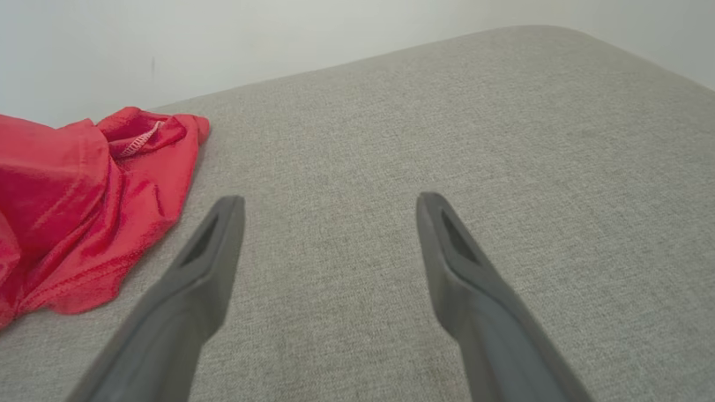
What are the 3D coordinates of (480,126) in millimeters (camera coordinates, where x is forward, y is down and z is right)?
(279, -48, 80)

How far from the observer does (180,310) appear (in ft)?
0.248

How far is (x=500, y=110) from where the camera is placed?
29.3cm

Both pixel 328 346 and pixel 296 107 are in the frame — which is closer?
pixel 328 346

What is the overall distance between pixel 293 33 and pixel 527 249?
45.6cm

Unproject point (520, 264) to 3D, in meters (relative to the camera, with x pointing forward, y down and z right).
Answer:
(0.190, 0.028, 0.072)

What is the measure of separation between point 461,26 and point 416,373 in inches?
20.85

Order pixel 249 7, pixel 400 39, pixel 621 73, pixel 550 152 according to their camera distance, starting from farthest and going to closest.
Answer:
1. pixel 400 39
2. pixel 249 7
3. pixel 621 73
4. pixel 550 152

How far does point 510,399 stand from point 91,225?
24.2 centimetres

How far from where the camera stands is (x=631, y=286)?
17.4cm

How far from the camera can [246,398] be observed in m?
0.161

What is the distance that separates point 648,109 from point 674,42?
0.499 m

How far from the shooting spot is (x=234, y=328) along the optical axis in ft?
0.601

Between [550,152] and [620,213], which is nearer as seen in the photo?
[620,213]

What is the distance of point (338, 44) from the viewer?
56.6 centimetres

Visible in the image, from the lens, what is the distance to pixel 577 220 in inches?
8.05

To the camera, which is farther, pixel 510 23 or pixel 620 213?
pixel 510 23

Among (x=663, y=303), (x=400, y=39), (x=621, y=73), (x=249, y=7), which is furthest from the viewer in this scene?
(x=400, y=39)

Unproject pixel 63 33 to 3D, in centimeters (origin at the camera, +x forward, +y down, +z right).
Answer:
(50.2, -20.5, -35.7)

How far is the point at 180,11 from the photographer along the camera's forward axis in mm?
512

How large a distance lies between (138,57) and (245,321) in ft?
1.569

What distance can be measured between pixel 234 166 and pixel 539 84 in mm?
230

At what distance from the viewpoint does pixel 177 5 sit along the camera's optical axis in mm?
508
